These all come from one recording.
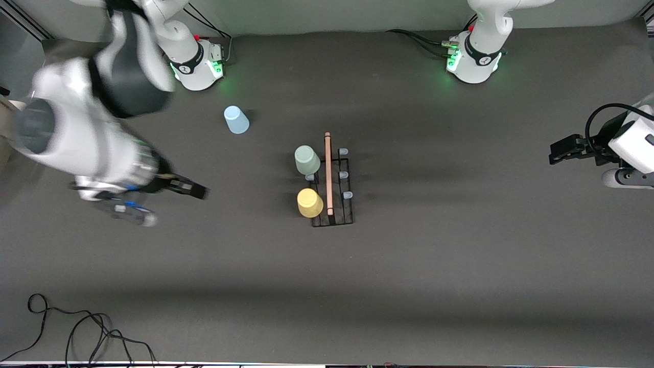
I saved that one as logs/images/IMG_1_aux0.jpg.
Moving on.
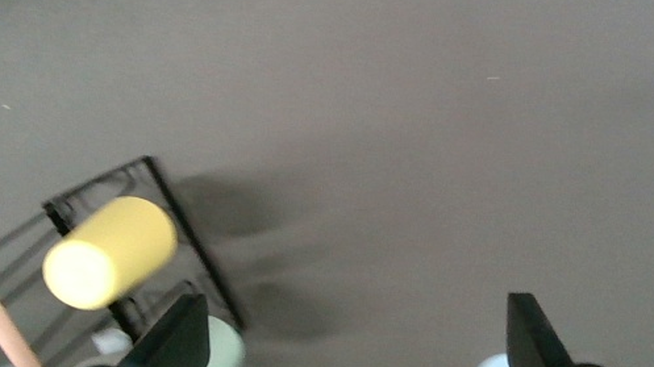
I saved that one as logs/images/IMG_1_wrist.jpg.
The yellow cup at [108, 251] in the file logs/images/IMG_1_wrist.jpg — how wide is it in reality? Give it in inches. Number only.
3
